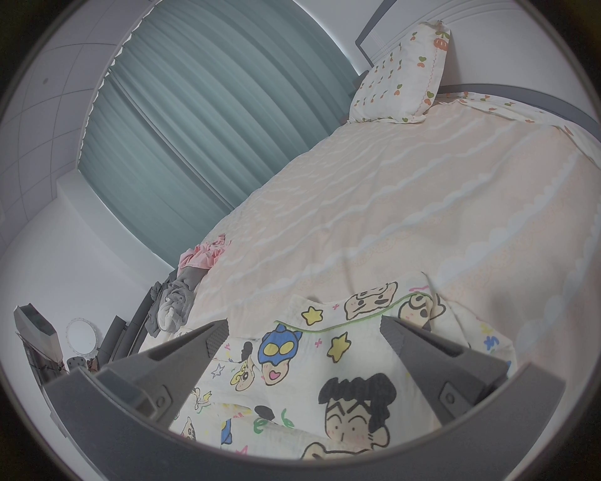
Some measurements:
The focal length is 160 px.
Q1. what depth is point [326, 144] at
[millimeters] Tell me briefly.
A1. Point [326, 144] appears at a camera distance of 772 mm.

Q2. Who's closer to the camera, point [177, 257] or point [194, 338]? Tell me briefly.
A2. Of point [177, 257] and point [194, 338], the one in front from the camera's view is point [194, 338].

Q3. Which is at less depth: point [373, 323] or point [355, 257]? Tell me briefly.
A3. The nearer to the camera, of point [373, 323] and point [355, 257], is point [373, 323].

Q4. Would point [263, 113] be more than 740 mm from the camera in this shot? (Y/N)
A4. Y.

Q5. What depth does the camera see point [379, 315] at? [millimeters] Tell me briefly.
A5. Point [379, 315] lies at roughly 106 mm from the camera.

